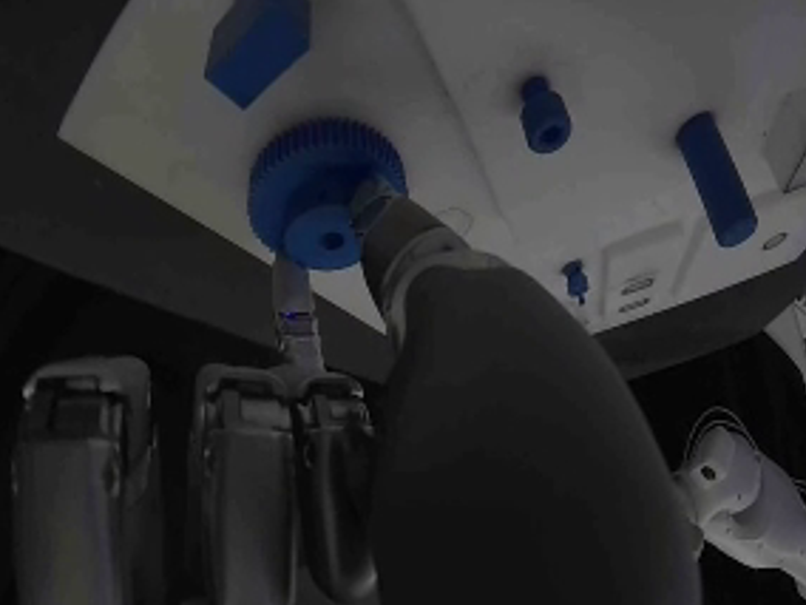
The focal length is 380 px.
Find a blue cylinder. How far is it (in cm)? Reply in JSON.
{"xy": [702, 146], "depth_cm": 9.7}
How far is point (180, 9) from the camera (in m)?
0.077
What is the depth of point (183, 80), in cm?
9.5
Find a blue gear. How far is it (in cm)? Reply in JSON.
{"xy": [305, 180], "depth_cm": 12.9}
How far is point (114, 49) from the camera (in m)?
0.082
